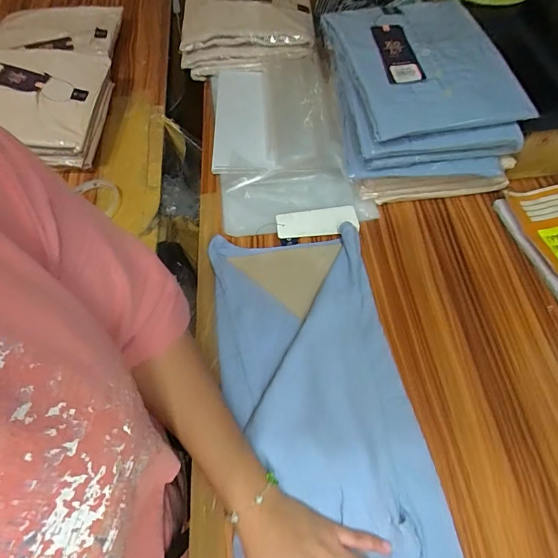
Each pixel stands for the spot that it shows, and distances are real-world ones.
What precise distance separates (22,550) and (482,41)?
2.237ft

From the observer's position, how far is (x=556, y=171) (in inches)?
24.69

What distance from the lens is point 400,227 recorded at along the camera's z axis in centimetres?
59.9

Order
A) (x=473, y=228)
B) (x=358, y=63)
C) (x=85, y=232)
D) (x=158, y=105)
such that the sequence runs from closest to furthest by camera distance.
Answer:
(x=85, y=232), (x=358, y=63), (x=473, y=228), (x=158, y=105)

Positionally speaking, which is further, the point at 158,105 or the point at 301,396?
the point at 158,105

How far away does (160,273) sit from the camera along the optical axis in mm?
342

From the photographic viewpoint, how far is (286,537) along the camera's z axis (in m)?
0.359

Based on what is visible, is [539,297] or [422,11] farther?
[422,11]

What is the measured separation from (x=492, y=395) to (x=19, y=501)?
0.508m

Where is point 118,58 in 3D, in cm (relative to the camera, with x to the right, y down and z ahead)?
(-33.0, -45.3, 80.5)

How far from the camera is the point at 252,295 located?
52.4 cm

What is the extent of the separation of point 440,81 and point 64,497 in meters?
0.568

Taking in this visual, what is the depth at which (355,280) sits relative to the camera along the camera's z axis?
52.5cm

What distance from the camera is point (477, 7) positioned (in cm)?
63.9

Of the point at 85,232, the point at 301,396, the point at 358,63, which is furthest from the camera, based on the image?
the point at 358,63

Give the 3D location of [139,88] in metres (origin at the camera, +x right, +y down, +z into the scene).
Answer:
(-0.264, -0.360, 0.742)

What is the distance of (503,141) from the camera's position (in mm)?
524

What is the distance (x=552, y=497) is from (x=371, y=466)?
0.212 m

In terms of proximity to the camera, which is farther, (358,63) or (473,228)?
(473,228)

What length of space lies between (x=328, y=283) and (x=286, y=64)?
46.5 cm

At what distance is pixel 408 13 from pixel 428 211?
0.306m

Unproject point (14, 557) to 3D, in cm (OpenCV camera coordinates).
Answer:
(-11.4, 12.0, 17.3)

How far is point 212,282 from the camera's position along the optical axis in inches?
21.39
